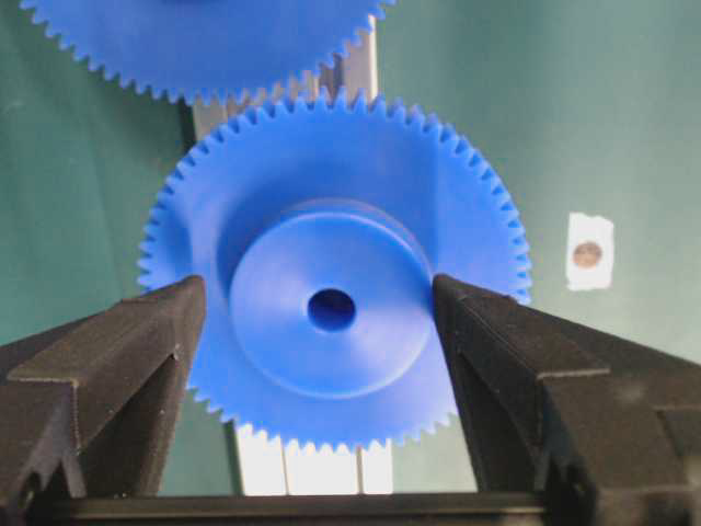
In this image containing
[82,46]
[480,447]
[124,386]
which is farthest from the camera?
[82,46]

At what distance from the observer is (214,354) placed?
17.3 cm

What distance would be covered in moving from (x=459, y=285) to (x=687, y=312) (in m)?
0.182

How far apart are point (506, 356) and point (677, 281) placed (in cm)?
20.2

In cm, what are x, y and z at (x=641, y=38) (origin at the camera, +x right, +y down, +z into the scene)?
(10.7, -7.8, 24.5)

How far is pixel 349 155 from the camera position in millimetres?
159

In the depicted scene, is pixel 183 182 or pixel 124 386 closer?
pixel 124 386

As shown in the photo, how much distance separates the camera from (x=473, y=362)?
0.436ft

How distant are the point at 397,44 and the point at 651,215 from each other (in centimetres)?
12.0

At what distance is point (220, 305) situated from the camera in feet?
0.554

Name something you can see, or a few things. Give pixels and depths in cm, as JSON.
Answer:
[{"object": "small gear", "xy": [334, 301], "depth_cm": 16.9}]

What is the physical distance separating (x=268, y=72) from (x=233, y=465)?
19.2 cm

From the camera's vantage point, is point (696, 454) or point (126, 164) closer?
point (696, 454)

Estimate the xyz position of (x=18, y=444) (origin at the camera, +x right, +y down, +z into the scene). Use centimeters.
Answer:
(-4.0, 2.3, 8.6)

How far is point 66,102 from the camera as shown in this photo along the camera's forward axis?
0.258 meters

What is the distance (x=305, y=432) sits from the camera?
17.1cm

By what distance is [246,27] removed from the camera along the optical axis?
199 mm

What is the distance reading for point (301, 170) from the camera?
16.0 cm
